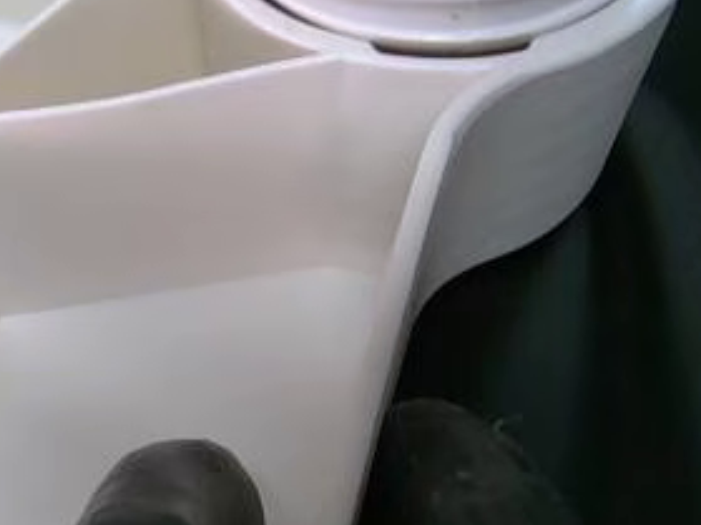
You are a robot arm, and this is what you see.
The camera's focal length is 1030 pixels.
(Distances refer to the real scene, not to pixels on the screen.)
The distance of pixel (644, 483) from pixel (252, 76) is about 66 millimetres.
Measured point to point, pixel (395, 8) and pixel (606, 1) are 24 millimetres apart.
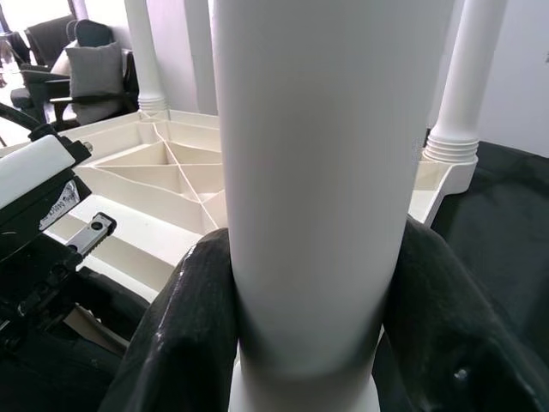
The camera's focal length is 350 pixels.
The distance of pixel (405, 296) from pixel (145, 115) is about 576 millimetres.
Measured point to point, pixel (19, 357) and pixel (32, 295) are 24 millimetres apart.
